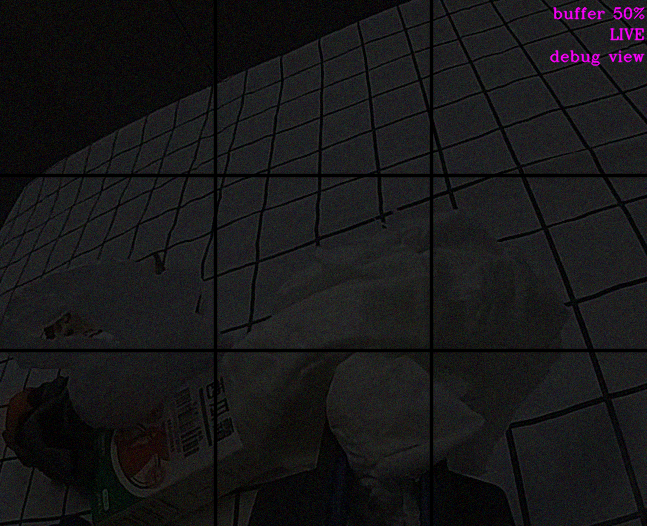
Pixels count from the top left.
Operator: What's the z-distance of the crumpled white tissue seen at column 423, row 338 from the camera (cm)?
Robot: 11.3 centimeters.
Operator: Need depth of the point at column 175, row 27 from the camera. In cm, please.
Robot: 119.6 centimeters.
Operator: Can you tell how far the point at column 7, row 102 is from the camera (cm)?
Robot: 109.2 centimeters.
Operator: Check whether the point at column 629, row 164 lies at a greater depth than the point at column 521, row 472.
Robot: Yes.
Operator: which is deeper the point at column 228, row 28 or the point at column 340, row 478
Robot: The point at column 228, row 28.
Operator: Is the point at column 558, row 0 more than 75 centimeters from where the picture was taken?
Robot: No.
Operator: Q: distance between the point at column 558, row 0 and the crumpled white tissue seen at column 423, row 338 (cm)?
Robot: 41.0 centimeters.
